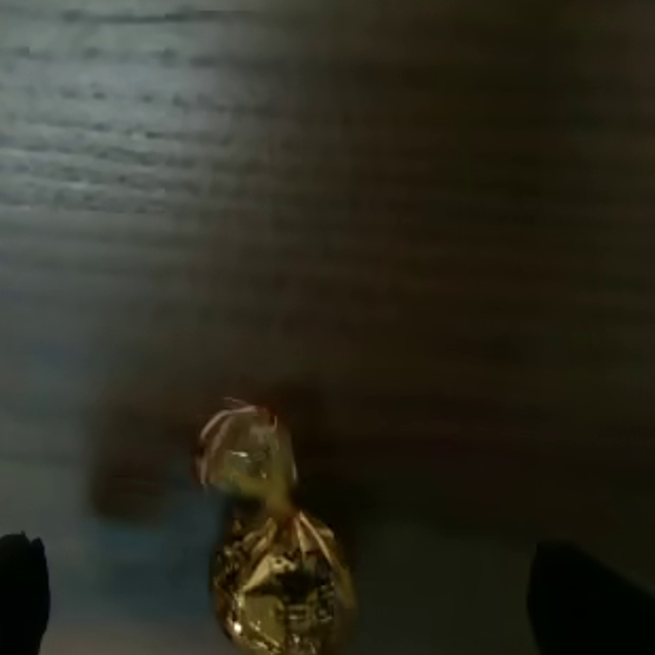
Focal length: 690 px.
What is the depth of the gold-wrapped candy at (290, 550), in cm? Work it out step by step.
Actual size: about 2.0 cm
Edges: (211, 562), (337, 543)
Size in the image = sqrt((337 - 211)^2 + (562 - 543)^2) = 127 px
Distance from the camera = focal length * actual size / size in the image = 690 * 2.0 / 127 = 10.9 cm
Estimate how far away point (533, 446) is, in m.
0.11
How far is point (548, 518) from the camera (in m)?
0.11
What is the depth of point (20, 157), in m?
0.10
